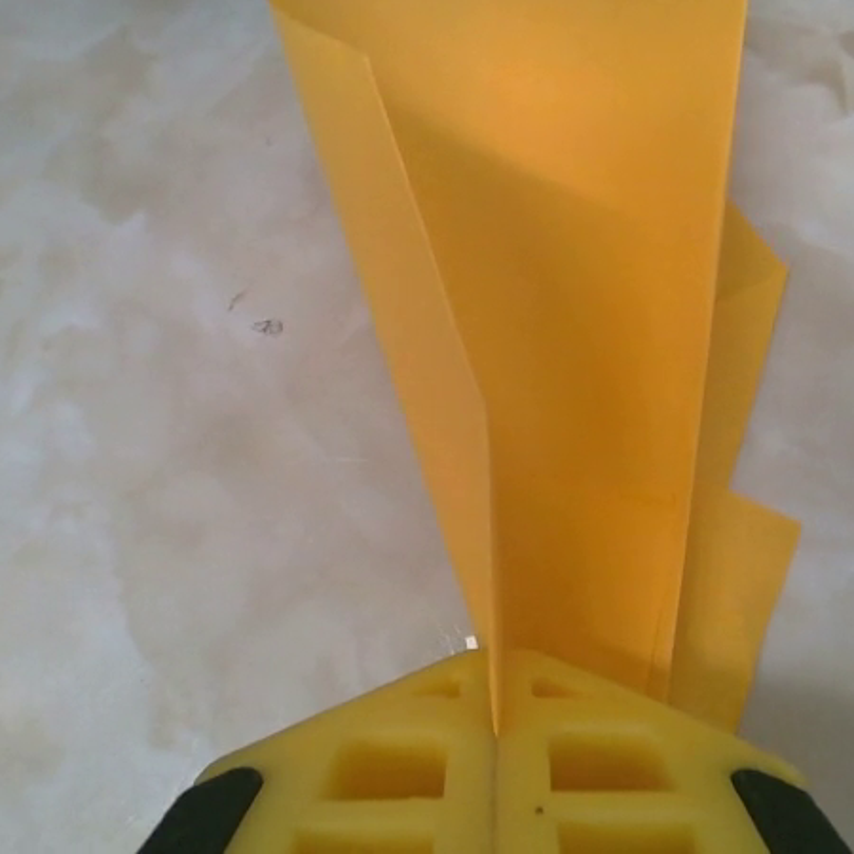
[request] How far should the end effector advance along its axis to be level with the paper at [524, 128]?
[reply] 7.5 cm.
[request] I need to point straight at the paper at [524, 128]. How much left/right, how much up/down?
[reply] Right by 0.5 cm / up by 5.9 cm.
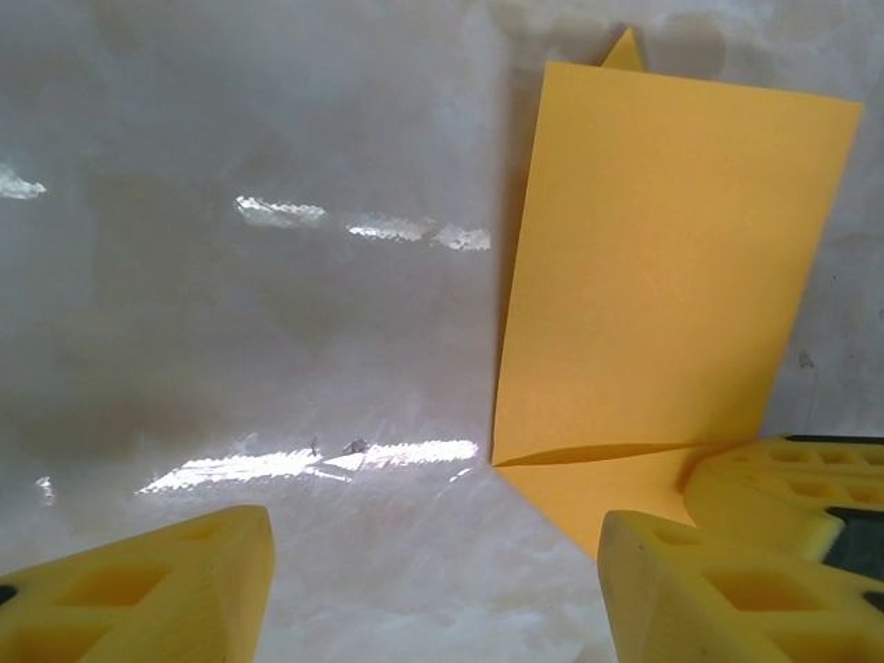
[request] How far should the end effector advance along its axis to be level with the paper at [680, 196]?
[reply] 7.3 cm.
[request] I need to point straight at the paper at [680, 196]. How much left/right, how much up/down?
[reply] Right by 6.3 cm / up by 4.3 cm.
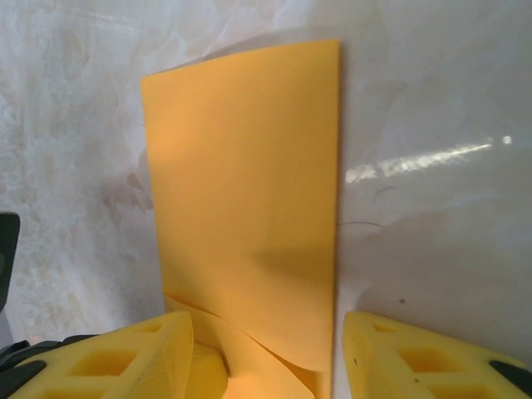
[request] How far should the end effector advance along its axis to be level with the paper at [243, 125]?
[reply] 3.6 cm.
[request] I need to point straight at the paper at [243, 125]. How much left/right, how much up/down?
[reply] Left by 0.8 cm / up by 4.9 cm.
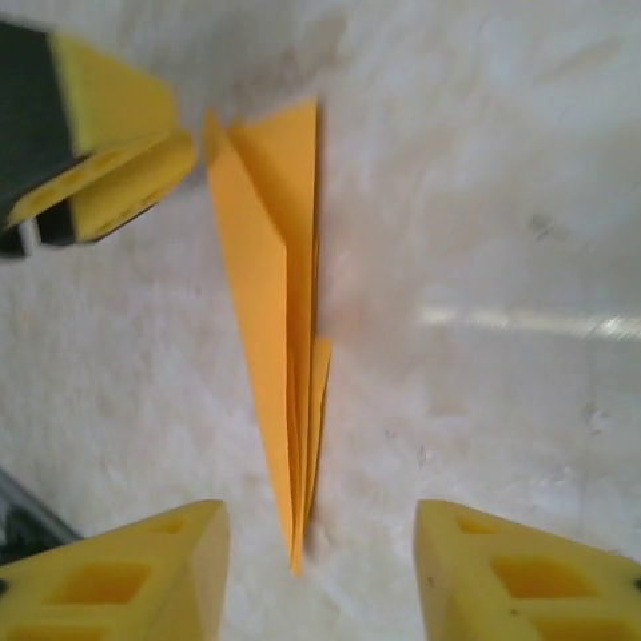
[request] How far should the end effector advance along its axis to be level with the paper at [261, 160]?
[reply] 17.8 cm.
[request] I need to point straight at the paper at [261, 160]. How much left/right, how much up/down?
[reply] Left by 2.6 cm / up by 3.6 cm.
